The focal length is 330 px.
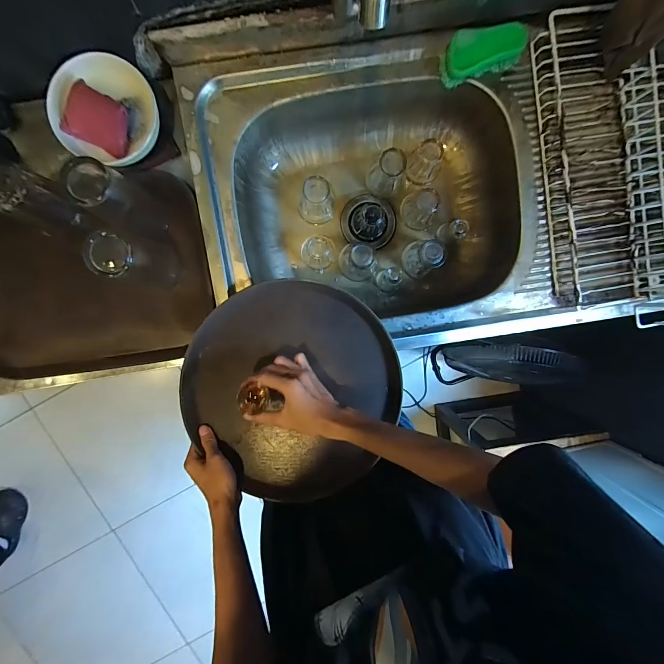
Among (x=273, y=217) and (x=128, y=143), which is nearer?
(x=128, y=143)

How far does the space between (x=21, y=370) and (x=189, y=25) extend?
58.5cm

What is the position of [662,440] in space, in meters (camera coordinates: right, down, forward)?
(0.762, 0.250, 0.755)

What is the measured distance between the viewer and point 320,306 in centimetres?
53.5

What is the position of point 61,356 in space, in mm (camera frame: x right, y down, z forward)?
(-458, 41, 554)

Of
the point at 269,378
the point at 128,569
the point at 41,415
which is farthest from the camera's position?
the point at 128,569

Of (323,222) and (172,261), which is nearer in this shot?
(172,261)

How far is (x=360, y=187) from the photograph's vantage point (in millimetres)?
651

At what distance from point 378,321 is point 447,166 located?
1.156 feet

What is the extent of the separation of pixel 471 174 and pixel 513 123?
0.113 metres

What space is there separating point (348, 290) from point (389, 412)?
26.7 centimetres

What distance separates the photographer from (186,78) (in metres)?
0.506

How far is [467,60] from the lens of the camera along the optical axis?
1.586ft

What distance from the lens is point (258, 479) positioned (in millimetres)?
524

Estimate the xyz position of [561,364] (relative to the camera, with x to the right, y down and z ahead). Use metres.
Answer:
(0.654, 0.092, 0.932)

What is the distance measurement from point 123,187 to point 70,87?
0.454 feet

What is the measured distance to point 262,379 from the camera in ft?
1.441

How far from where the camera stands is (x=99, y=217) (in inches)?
19.97

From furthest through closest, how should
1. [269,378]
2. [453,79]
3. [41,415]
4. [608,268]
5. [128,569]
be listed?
1. [128,569]
2. [41,415]
3. [608,268]
4. [453,79]
5. [269,378]

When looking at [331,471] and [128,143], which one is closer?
[128,143]

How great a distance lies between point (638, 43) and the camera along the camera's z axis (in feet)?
1.417

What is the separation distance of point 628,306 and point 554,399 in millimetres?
532

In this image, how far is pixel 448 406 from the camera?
131.6cm
